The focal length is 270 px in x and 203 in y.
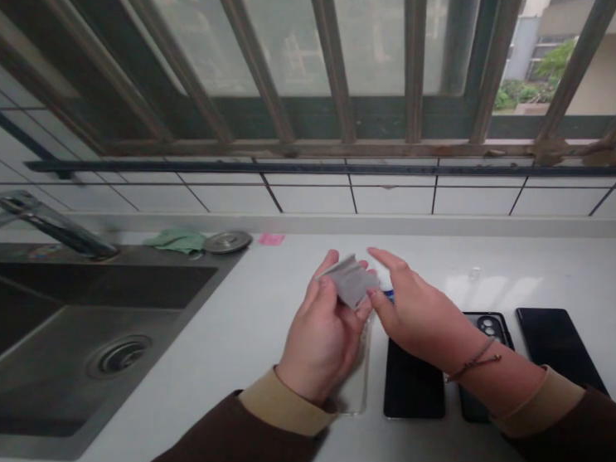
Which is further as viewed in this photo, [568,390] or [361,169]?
[361,169]

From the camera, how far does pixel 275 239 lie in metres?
0.603

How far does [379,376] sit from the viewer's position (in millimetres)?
286

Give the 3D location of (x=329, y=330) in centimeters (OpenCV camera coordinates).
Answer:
(1.9, 12.3, 24.4)

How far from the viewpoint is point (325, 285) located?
287 mm

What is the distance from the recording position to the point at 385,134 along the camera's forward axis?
515 millimetres

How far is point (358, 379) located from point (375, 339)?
0.206 ft

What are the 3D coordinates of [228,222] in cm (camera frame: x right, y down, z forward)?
(-15.3, -1.9, 65.7)

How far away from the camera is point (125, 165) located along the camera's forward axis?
0.608 m

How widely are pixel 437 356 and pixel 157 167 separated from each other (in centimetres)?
59.5

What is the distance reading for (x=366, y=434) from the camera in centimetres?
23.8

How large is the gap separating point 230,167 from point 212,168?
0.031m

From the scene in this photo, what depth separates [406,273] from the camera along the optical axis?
25.3 cm

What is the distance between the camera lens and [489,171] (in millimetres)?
378

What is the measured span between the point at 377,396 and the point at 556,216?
0.496 meters

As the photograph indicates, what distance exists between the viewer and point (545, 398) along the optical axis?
144 millimetres

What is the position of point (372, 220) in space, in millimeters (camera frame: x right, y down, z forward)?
(127, -30, 530)

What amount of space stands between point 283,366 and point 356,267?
0.160 metres

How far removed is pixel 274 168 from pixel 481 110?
343 millimetres
